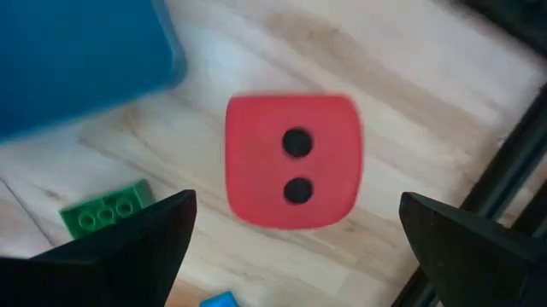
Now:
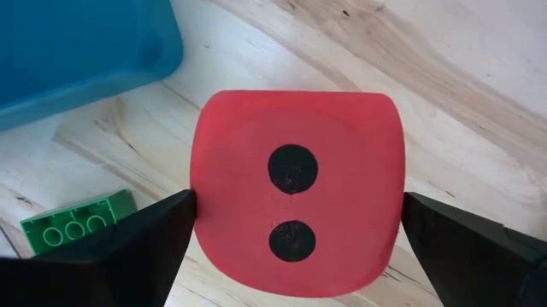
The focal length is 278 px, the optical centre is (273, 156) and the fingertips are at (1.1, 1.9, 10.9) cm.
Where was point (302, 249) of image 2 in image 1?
[304, 195]
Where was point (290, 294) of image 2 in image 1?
[295, 227]
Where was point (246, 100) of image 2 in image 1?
[259, 102]
